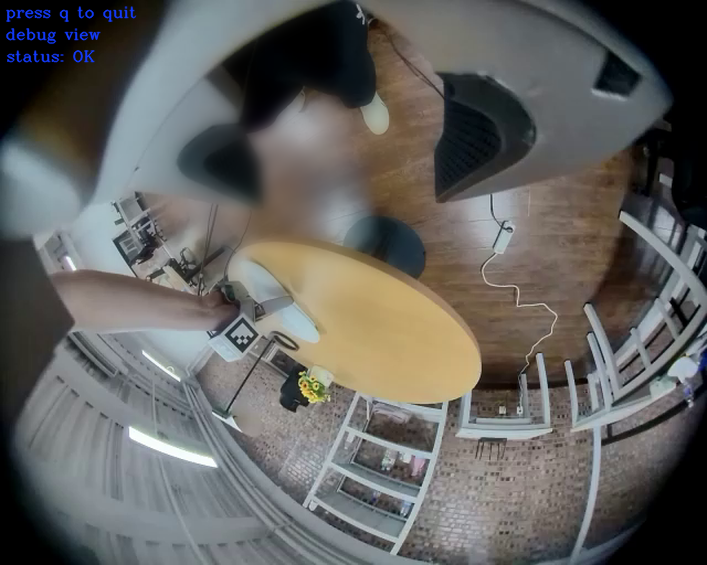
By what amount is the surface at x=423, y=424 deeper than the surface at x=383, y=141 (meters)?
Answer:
Something like 1.092 meters.
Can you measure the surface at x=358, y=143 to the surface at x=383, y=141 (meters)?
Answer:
I get 0.136 meters.
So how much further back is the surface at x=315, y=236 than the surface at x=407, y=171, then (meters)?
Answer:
Estimated 0.542 meters.
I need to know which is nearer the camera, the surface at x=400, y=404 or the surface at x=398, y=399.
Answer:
Going with the surface at x=398, y=399.
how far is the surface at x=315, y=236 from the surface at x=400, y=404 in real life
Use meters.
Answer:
About 1.948 meters apart.
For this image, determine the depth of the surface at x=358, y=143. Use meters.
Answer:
It's roughly 0.754 meters from the lens.
